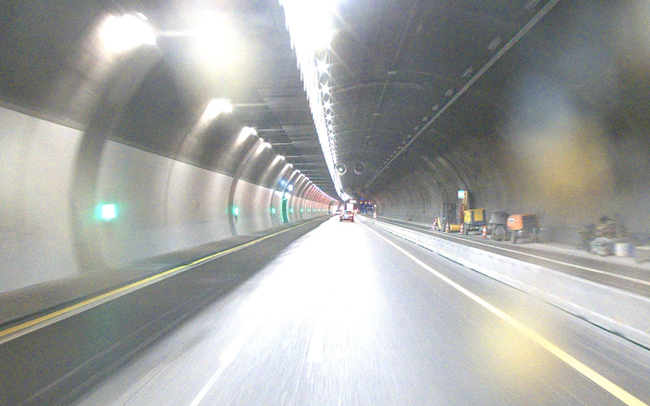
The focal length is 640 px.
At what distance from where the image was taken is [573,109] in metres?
25.3

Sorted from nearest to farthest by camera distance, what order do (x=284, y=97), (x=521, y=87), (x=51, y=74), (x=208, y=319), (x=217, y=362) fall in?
(x=217, y=362), (x=208, y=319), (x=51, y=74), (x=284, y=97), (x=521, y=87)

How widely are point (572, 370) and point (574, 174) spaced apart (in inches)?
972

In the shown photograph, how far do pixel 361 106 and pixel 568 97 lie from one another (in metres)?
19.6

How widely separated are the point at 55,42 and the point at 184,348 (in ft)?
21.6

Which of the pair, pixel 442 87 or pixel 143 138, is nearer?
pixel 143 138

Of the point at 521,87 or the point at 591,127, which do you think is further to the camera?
the point at 521,87

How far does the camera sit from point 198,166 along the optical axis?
1012 inches

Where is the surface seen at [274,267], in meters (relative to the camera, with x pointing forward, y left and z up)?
(16.87, 1.31, -1.61)

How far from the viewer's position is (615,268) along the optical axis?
17330 millimetres

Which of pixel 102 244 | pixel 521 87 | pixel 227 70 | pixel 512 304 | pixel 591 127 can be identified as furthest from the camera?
pixel 521 87

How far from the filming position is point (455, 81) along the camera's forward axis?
31.8m

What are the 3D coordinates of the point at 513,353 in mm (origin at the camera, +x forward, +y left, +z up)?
(6880, -2038, -1551)

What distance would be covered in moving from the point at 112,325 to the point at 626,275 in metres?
12.2

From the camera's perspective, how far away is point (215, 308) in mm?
10024

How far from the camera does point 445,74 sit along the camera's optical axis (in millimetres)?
31220

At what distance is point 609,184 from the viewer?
84.2 feet

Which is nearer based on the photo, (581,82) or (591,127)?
(581,82)

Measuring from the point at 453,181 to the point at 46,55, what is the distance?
164ft

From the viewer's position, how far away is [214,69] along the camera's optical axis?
17695 millimetres

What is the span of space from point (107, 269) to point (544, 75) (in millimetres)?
17446

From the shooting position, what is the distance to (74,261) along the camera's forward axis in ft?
46.2

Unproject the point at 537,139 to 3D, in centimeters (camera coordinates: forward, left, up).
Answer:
(3133, -1048, 298)
